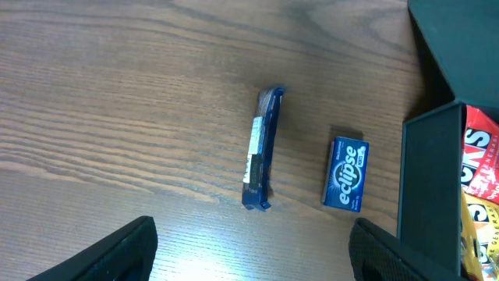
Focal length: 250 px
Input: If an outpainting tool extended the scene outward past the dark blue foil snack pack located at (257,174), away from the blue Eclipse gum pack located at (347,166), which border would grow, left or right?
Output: left
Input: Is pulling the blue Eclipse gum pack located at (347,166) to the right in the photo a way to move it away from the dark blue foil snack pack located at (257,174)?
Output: yes
